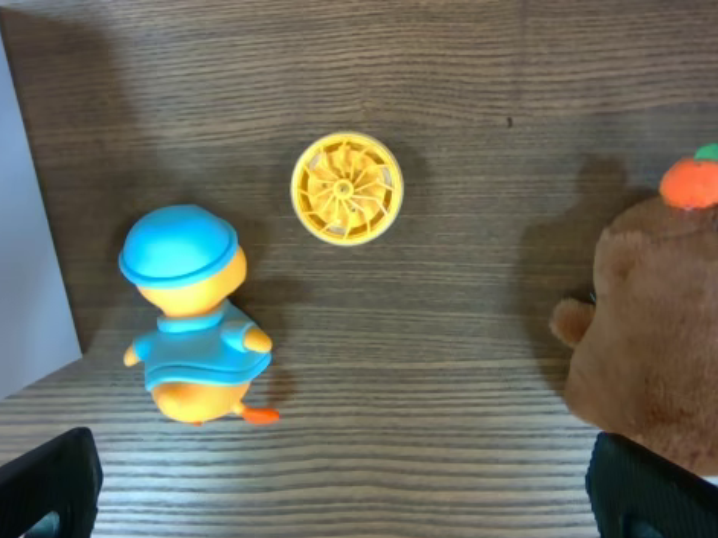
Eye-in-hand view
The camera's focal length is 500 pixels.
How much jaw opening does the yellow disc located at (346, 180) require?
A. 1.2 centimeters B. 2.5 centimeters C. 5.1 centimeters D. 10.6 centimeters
C
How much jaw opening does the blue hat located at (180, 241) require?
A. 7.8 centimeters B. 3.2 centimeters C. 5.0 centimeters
C
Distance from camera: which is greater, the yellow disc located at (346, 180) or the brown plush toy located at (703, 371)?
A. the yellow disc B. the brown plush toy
A
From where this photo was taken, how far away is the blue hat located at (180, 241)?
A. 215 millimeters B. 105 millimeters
A
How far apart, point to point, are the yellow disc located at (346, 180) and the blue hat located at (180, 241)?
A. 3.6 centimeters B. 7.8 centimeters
B
